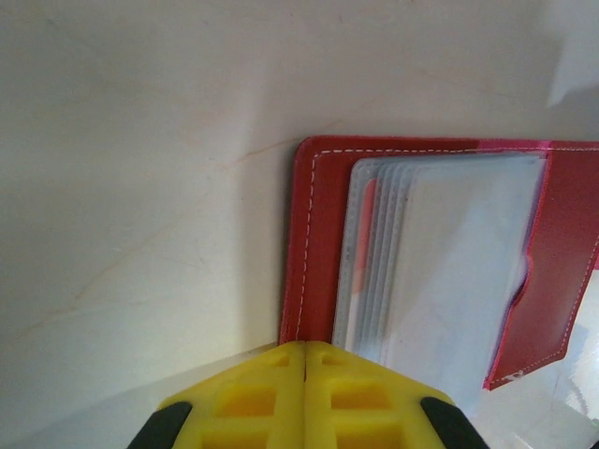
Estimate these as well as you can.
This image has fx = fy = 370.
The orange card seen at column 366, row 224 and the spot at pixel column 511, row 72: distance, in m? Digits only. 0.070
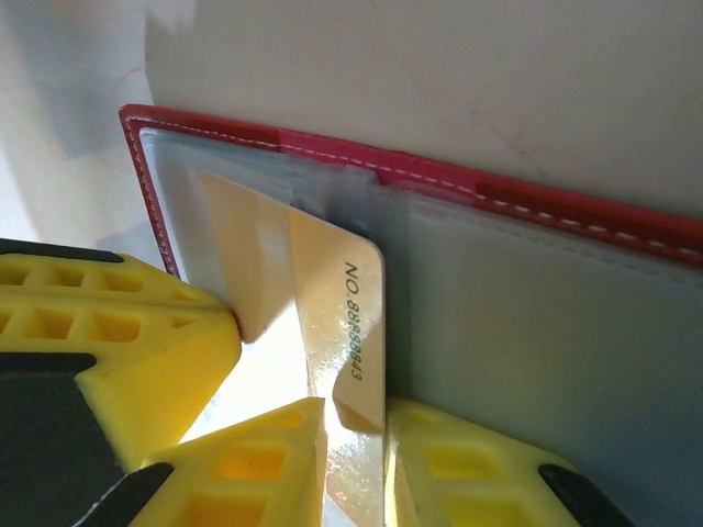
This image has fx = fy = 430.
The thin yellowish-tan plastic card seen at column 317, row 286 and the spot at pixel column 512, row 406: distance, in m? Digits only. 0.040
